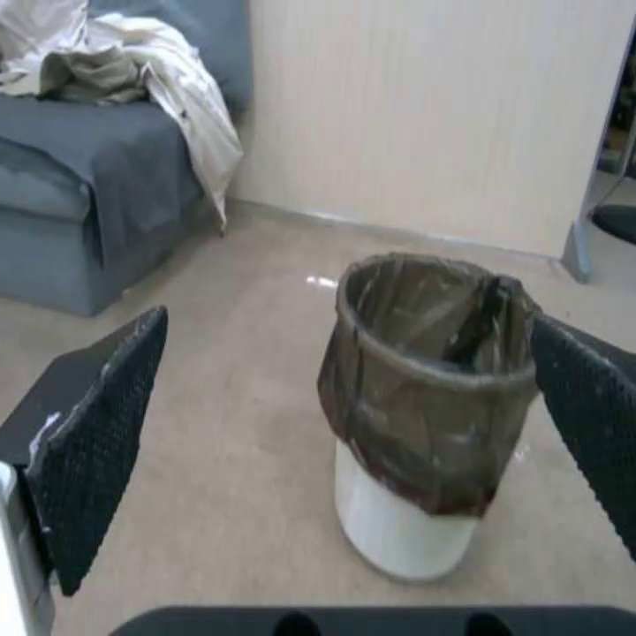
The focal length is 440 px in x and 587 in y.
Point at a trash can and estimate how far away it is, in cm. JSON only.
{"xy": [427, 389], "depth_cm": 42.2}
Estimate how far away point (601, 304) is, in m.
1.205
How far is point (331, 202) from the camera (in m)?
1.473
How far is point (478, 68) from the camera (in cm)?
127.4
